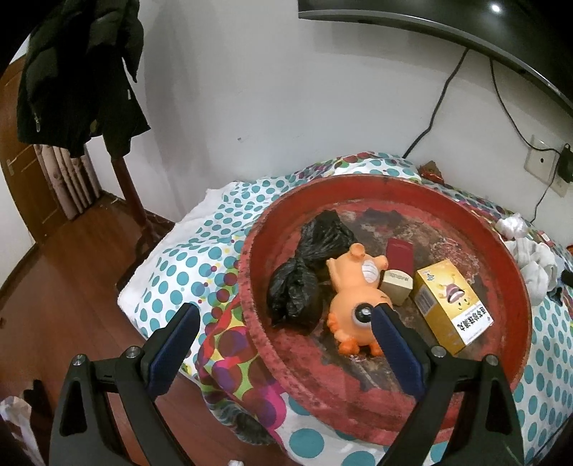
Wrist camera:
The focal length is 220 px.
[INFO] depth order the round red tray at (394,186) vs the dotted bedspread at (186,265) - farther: dotted bedspread
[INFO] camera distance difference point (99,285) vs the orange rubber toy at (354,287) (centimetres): 79.3
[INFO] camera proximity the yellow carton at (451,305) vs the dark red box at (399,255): yellow carton
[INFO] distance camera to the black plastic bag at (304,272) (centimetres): 17.2
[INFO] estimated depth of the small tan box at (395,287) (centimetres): 16.9
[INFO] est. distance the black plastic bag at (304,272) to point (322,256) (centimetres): 2.3
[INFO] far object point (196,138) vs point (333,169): point (196,138)
